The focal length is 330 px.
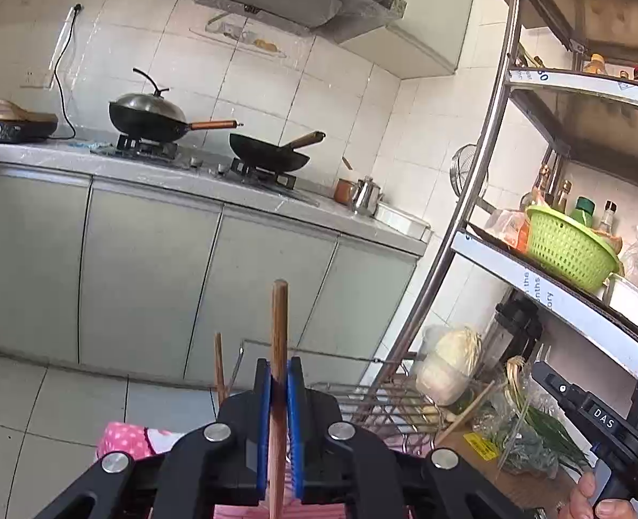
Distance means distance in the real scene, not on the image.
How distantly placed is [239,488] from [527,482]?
0.761 meters

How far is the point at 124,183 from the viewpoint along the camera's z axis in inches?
30.36

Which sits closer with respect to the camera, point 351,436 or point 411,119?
point 351,436

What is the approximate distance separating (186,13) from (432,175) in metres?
1.263

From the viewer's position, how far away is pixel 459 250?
63.7 cm

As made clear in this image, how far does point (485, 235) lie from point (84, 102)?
4.929 feet

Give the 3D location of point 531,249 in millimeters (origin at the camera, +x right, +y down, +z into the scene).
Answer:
(368, -24, 484)

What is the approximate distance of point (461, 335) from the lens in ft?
2.256

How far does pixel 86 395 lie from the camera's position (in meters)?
0.847

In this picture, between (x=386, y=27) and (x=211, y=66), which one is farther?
(x=211, y=66)

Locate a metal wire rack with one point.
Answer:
(384, 394)

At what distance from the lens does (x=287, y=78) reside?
1353 mm

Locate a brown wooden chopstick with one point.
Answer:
(280, 318)

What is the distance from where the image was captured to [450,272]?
112.6 centimetres

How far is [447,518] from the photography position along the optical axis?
50 millimetres

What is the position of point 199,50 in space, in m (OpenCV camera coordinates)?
(-0.479, -0.916, 1.154)

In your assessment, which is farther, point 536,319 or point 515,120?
point 515,120

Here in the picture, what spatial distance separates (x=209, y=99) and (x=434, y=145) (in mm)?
978

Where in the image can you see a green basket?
(566, 249)

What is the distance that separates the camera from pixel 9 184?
1.997 feet
